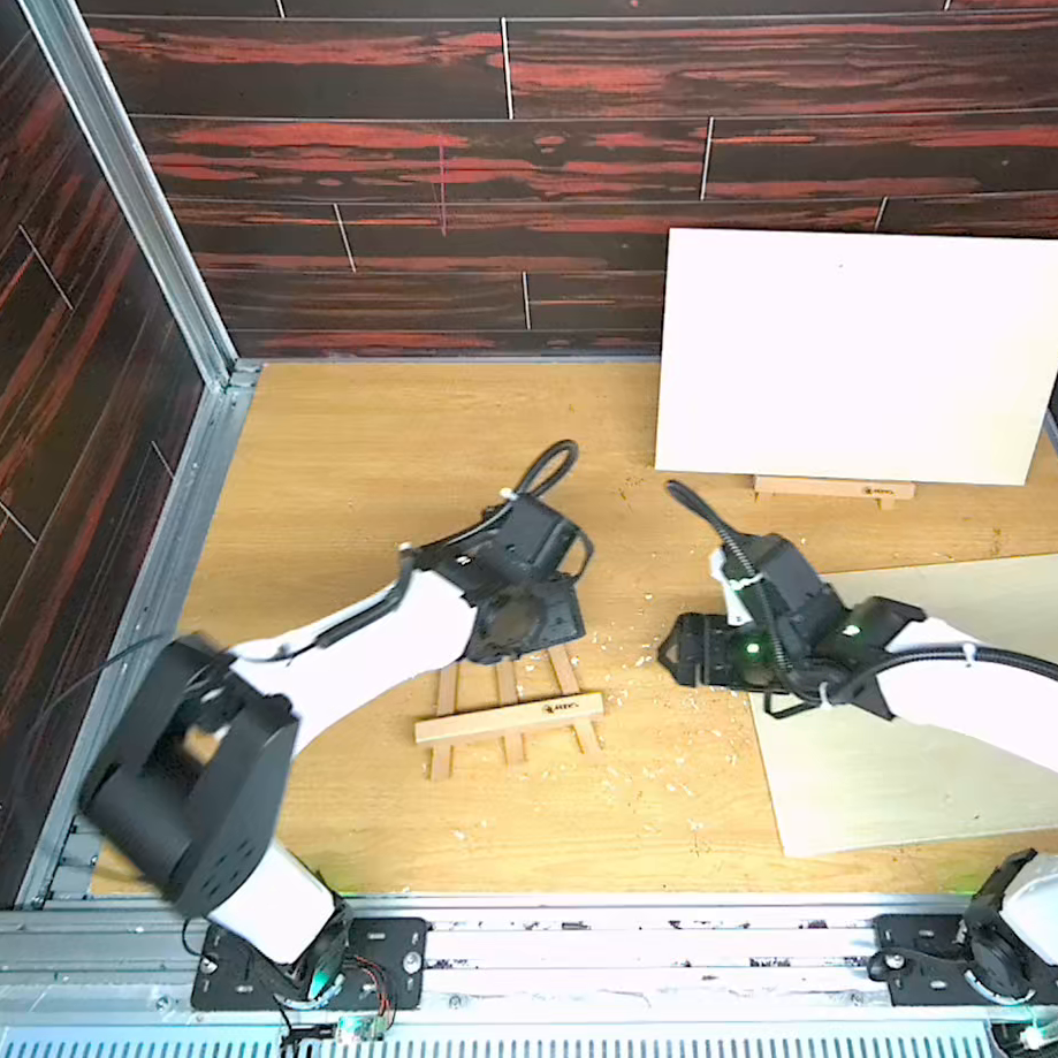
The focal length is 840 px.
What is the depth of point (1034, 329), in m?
0.94
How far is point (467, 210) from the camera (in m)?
1.04
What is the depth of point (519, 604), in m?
0.67
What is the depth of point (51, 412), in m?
0.88
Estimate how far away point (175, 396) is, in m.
1.15
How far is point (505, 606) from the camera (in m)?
0.65
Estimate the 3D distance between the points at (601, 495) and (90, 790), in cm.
69.0
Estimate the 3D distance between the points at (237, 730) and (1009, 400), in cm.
88.9
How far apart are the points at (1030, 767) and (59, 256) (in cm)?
99.0
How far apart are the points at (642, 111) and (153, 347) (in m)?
0.69
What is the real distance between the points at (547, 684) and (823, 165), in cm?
67.4
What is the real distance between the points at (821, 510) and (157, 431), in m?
0.86
